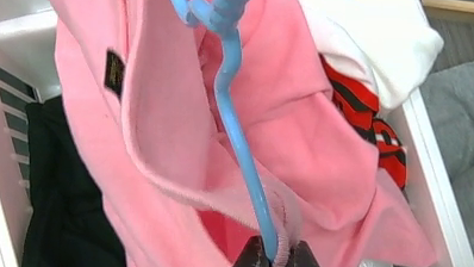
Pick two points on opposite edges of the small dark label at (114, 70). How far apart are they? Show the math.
Real size ≈ 1.3 cm
Endpoints: (112, 91), (116, 54)
Size in the image = √((116 - 112)² + (91 - 54)²) = 37 px
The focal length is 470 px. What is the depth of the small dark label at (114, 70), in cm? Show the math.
Depth = focal length × real size / size in the image = 470 × 1.3 / 37 = 16.5 cm
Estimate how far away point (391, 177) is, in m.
0.355
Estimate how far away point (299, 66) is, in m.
0.302
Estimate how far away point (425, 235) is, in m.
0.360
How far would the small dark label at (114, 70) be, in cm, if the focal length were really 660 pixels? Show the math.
Depth = focal length × real size / size in the image = 660 × 1.3 / 37 = 23.2 cm
